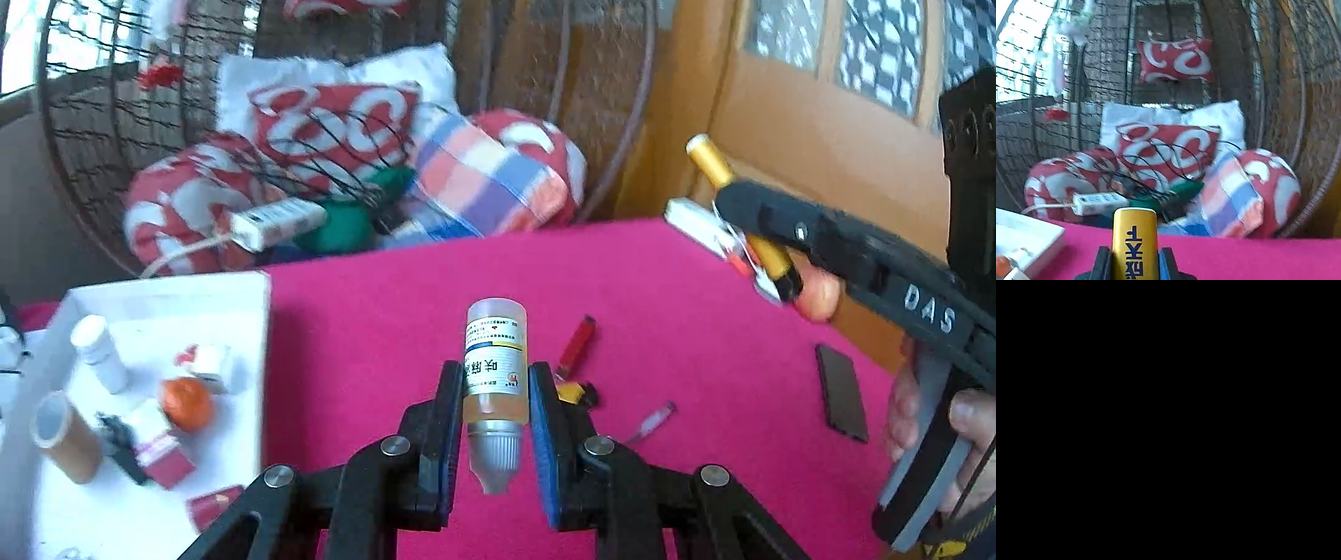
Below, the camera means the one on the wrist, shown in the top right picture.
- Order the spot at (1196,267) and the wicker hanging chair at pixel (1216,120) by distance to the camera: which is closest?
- the spot at (1196,267)
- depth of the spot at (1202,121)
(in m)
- approximately 0.965 meters
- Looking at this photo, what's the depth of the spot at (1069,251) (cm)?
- approximately 39.4 centimeters
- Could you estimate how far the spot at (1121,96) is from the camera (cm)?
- approximately 105.9 centimeters
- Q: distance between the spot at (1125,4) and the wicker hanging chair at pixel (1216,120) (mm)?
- approximately 602 millimeters
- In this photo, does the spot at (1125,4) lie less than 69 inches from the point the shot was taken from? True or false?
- true
